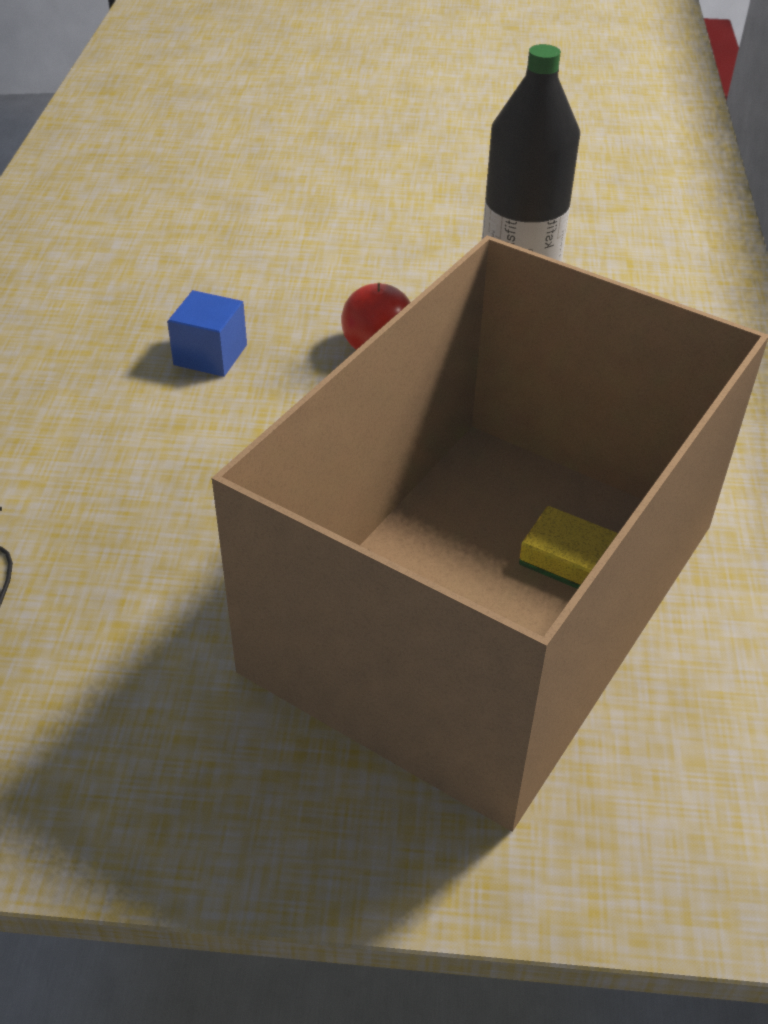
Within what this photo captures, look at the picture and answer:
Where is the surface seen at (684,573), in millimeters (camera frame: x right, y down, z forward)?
(270, 55, 1028)

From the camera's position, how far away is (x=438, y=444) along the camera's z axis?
1105 mm

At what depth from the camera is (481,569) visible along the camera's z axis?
3.359 ft

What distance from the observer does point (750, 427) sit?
1172 millimetres

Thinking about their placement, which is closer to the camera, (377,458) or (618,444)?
(377,458)

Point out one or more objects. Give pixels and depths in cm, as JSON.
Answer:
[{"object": "block", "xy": [207, 333], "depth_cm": 118.2}, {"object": "bottle", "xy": [533, 160], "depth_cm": 110.6}]

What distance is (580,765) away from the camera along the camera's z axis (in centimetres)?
88.5

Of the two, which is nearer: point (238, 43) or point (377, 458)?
point (377, 458)

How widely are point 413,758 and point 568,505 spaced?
0.33 m

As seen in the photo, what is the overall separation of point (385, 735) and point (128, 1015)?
2.955ft

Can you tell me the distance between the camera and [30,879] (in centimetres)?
81.2

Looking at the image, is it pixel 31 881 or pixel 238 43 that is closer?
pixel 31 881

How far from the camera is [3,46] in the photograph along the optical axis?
3343 millimetres

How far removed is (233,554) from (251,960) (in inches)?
37.71

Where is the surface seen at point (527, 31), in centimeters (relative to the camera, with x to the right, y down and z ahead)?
(23.4, -78.4, 186.8)

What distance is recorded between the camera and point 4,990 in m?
1.55

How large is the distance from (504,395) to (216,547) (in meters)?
0.31

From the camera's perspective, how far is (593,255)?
4.582 ft
